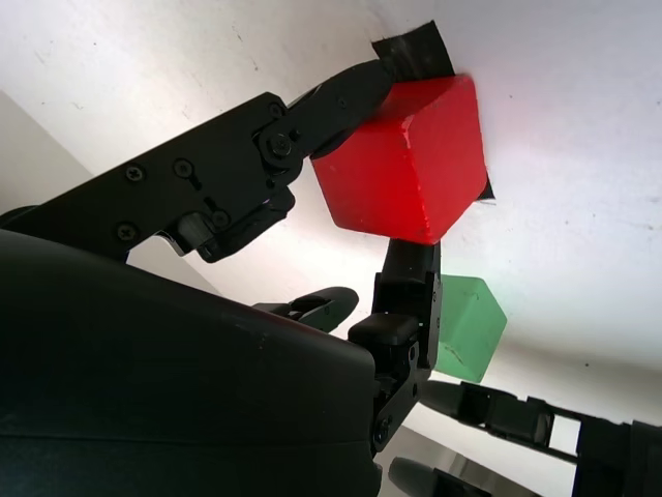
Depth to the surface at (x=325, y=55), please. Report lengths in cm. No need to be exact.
18 cm.
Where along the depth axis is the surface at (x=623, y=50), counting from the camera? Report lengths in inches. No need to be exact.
5 in.
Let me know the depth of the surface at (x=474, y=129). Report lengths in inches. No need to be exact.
6 in.
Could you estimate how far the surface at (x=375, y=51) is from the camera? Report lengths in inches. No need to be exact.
6 in.
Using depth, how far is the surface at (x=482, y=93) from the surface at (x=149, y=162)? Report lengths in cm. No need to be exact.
12 cm.
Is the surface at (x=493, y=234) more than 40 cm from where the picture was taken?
No.
